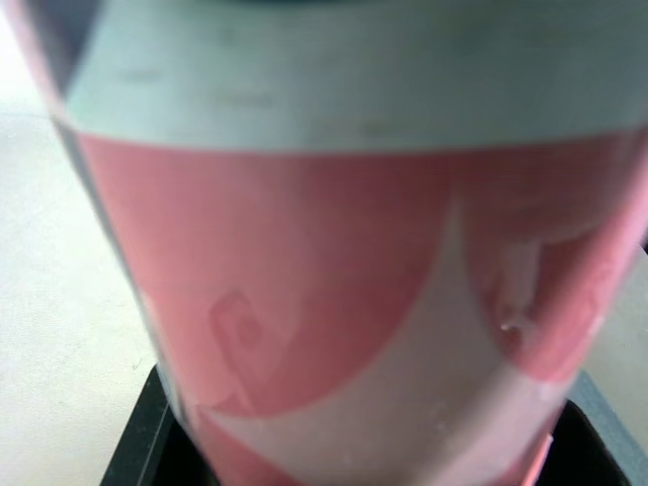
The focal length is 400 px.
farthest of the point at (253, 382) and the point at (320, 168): point at (320, 168)
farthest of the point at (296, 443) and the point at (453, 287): point at (453, 287)
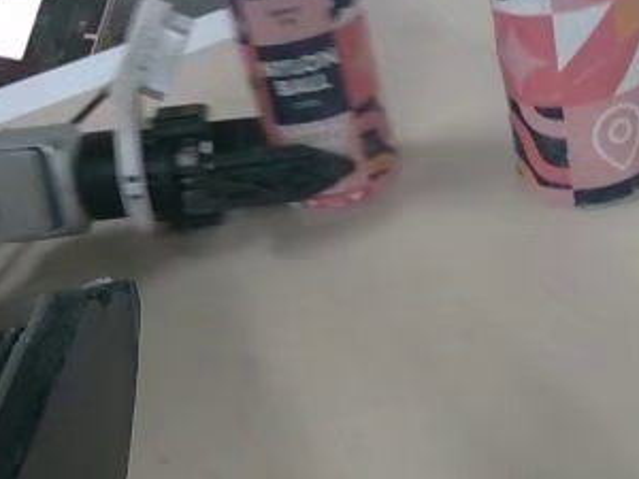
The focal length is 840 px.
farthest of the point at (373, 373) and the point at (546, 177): point at (546, 177)
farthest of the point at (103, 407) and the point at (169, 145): point at (169, 145)
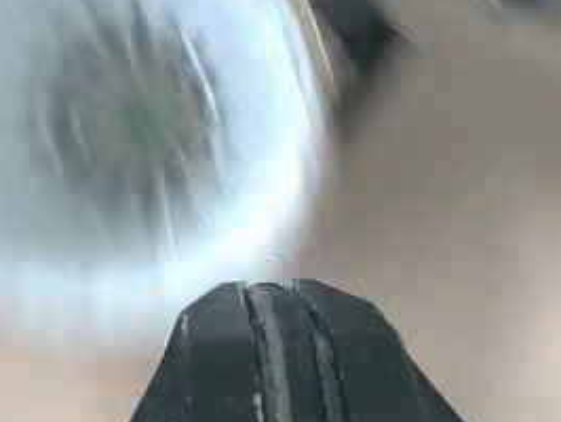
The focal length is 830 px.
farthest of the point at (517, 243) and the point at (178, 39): point at (517, 243)
